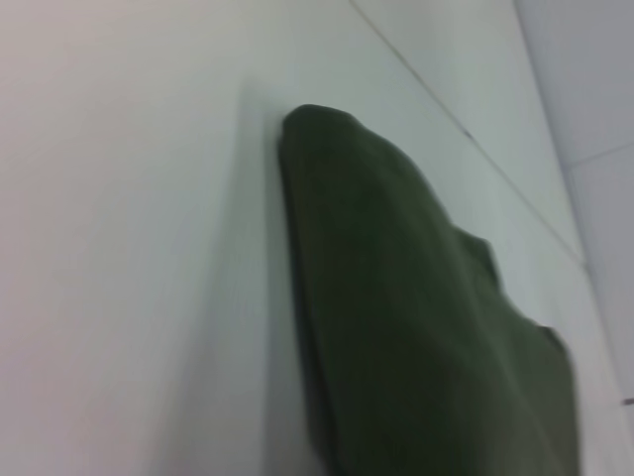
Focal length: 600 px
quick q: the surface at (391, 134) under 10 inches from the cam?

No.

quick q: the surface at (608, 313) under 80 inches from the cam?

Yes.

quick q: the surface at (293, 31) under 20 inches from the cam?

Yes.

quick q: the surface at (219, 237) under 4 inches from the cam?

No.

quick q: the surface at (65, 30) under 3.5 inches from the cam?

No.

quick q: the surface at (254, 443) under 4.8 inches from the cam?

No.

